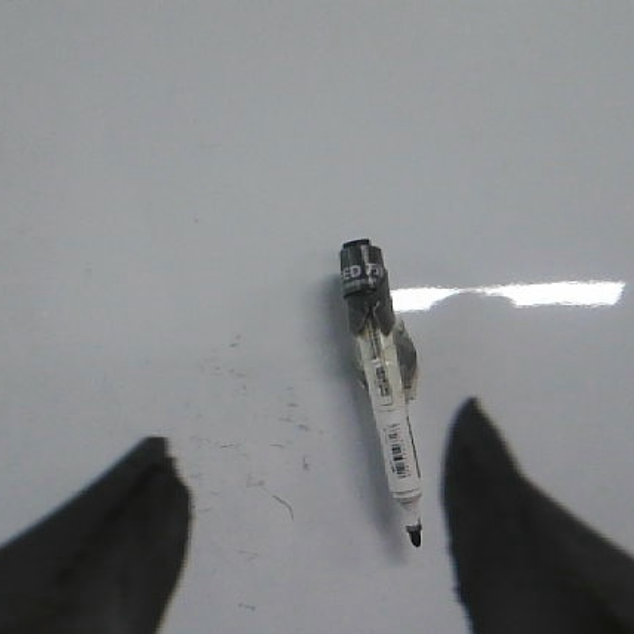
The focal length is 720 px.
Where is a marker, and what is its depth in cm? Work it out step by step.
Location: (384, 388)
Edges: (358, 240), (420, 495)
Size in the image = √((420 − 358)² + (495 − 240)²) = 262 px
Physical size ≈ 11.6 cm
Depth = focal length × physical size ÷ size in the image = 720 × 11.6 ÷ 262 = 31.9 cm
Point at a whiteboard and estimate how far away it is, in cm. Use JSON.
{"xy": [67, 178], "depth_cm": 35.1}
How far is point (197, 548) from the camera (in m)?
0.344
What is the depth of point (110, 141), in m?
0.351
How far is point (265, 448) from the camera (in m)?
0.344
